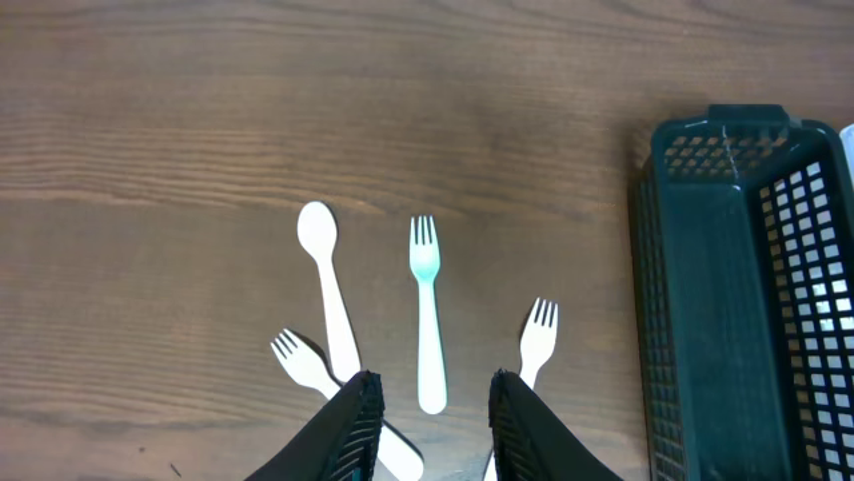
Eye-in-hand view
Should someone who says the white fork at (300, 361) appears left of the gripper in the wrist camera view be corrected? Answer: No
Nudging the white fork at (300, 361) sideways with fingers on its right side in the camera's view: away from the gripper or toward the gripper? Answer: Away from the gripper
